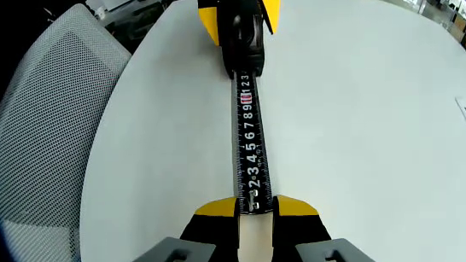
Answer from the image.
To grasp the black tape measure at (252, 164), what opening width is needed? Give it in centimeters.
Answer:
2.1
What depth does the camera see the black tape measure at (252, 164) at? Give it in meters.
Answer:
0.126
